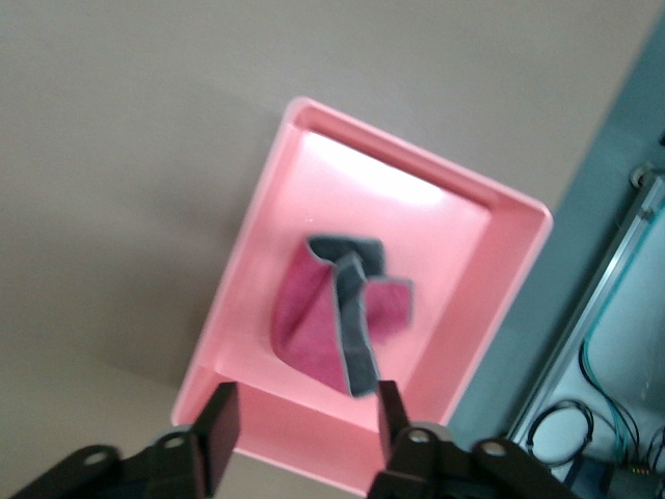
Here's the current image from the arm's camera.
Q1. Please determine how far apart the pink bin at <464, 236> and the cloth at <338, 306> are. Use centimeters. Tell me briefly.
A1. Around 16.2 centimeters, point to point.

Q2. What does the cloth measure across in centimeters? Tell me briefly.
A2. Looks like 13.8 centimeters.

